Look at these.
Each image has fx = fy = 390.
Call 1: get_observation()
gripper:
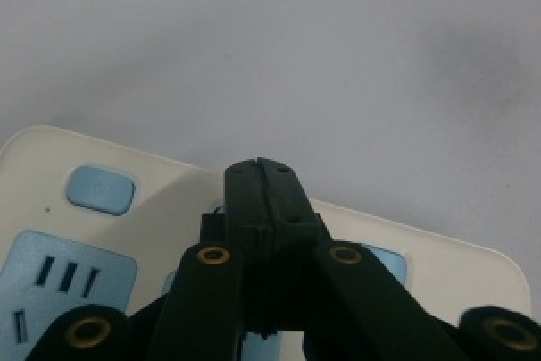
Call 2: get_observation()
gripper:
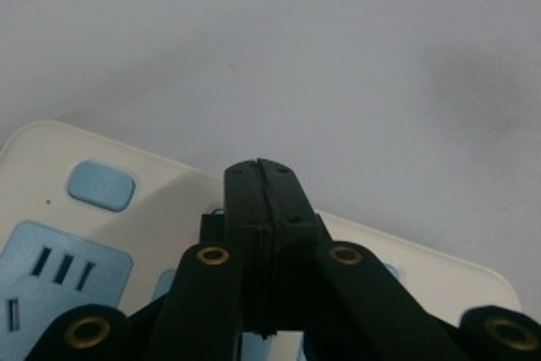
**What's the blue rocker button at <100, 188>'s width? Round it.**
1 centimetre

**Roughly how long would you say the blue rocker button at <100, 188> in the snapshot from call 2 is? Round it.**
2 centimetres

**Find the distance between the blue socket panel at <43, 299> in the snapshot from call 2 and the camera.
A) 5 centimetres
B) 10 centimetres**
B)

